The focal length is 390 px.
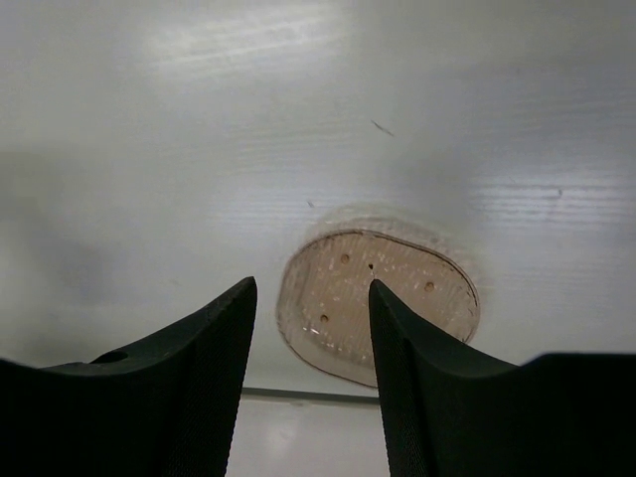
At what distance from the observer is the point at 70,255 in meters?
0.345

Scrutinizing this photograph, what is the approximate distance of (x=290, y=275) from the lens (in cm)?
30.9

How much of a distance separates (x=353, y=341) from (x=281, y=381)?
0.094 m

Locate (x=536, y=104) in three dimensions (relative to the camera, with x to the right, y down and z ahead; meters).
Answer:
(0.118, -0.074, 0.218)

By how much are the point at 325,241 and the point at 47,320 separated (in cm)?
31.7

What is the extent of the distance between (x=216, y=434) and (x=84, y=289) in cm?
33.3

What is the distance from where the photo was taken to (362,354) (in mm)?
334

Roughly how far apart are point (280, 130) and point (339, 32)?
0.225ft

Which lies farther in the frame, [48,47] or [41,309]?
[41,309]

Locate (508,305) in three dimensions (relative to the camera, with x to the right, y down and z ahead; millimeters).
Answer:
(133, 51, 284)

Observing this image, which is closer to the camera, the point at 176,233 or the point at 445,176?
the point at 445,176

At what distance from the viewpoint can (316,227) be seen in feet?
0.928

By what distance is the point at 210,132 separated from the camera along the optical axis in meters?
0.263

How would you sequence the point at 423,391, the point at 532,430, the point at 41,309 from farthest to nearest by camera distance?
the point at 41,309
the point at 423,391
the point at 532,430

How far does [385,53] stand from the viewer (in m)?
0.220

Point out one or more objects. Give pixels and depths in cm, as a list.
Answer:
- tan speckled plate [417, 298]: 29.4 cm

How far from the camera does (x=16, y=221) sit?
337 millimetres

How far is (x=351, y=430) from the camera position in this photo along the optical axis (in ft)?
1.237
